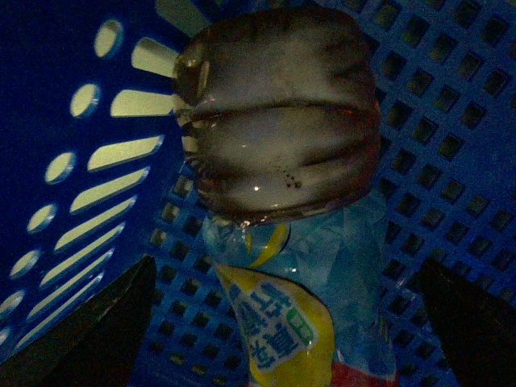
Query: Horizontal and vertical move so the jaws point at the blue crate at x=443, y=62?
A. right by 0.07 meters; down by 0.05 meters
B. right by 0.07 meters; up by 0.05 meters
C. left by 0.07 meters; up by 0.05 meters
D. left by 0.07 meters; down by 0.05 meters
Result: B.
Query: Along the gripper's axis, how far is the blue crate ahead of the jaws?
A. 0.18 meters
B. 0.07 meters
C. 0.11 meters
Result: B.
